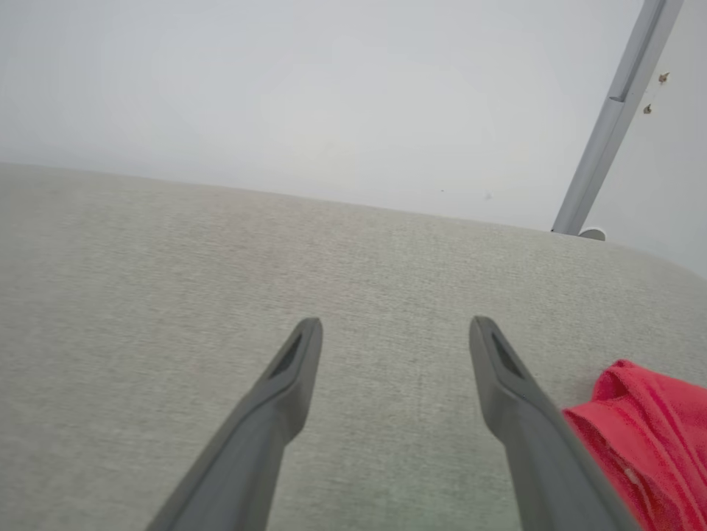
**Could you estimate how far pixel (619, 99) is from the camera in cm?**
40.0

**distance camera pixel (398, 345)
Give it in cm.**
21.5

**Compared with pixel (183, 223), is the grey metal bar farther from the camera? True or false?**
True

